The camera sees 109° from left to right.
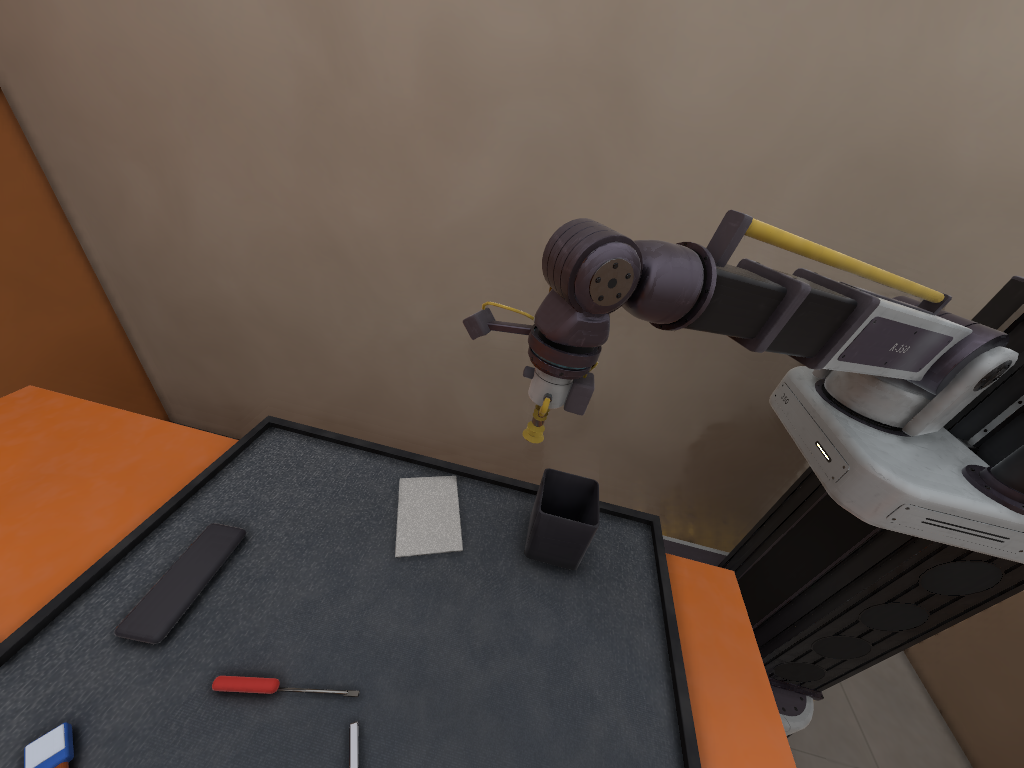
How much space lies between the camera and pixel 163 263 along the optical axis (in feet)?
4.008

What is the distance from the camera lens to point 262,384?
1453 mm

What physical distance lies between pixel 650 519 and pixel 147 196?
1636mm

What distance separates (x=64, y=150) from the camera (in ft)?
3.501

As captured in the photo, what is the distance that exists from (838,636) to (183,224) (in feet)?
6.773

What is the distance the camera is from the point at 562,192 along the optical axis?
0.888 m

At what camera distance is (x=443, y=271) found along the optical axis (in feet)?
3.459

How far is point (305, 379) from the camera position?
54.88 inches

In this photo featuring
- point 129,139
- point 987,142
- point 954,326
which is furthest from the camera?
point 129,139

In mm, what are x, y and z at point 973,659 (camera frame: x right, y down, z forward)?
(1478, 882, 1177)

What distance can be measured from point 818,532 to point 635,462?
53.3cm

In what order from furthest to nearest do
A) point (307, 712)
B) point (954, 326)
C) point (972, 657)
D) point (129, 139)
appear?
point (972, 657), point (129, 139), point (954, 326), point (307, 712)

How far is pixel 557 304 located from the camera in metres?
0.326

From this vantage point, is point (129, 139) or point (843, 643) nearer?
point (843, 643)

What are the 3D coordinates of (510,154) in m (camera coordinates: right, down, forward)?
(-0.004, -0.540, 0.864)

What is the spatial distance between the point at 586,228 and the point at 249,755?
639mm

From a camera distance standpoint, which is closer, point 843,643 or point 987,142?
point 987,142

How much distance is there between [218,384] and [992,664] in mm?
2839

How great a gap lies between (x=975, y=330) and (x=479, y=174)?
0.941m

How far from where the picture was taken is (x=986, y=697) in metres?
1.128

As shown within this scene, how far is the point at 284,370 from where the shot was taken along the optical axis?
54.67 inches

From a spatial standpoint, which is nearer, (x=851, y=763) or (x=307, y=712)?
(x=307, y=712)

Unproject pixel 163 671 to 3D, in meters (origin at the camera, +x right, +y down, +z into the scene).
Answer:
(-0.420, 0.347, 0.443)
